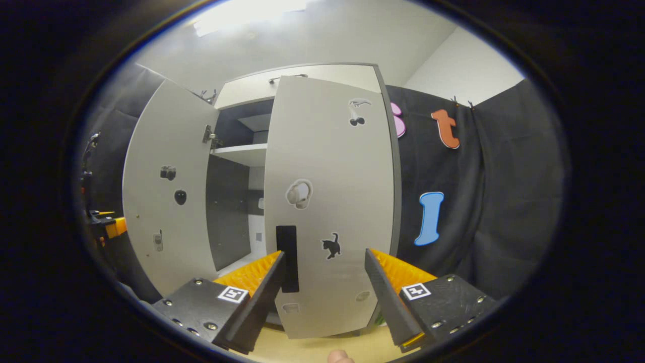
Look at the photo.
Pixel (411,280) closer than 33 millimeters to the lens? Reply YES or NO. NO
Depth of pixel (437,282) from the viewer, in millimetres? 63 millimeters from the camera.
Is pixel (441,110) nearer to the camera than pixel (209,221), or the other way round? Pixel (209,221) is nearer the lens.
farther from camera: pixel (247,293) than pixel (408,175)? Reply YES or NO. NO
